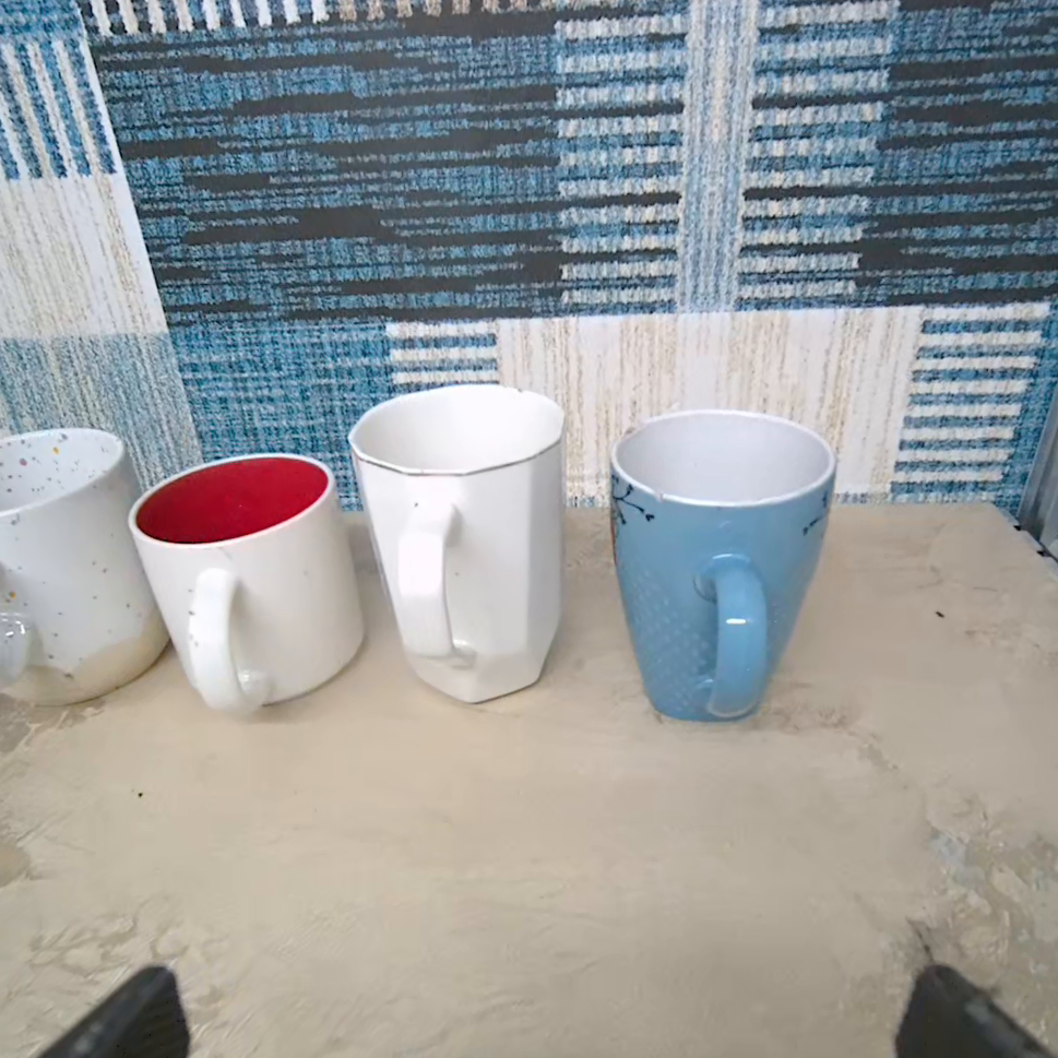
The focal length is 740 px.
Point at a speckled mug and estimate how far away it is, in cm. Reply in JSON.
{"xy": [28, 604], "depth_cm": 29.7}
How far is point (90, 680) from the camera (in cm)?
32.8
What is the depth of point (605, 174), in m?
0.413
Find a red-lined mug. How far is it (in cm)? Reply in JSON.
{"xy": [284, 541], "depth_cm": 29.2}
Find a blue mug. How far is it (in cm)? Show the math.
Pixel: (684, 536)
Edges: (615, 556), (811, 574)
Span in the image = sqrt((811 - 615)**2 + (574 - 556)**2) = 197 px
Actual span ~ 6.9 cm
Depth = focal length * actual span / span in the image = 740 * 6.9 / 197 = 25.9 cm
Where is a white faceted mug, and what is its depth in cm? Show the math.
Pixel: (502, 599)
Edges: (375, 544), (561, 542)
Span in the image = sqrt((561 - 375)**2 + (544 - 542)**2) = 186 px
Actual span ~ 7.0 cm
Depth = focal length * actual span / span in the image = 740 * 7.0 / 186 = 27.8 cm
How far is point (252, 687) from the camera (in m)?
0.297
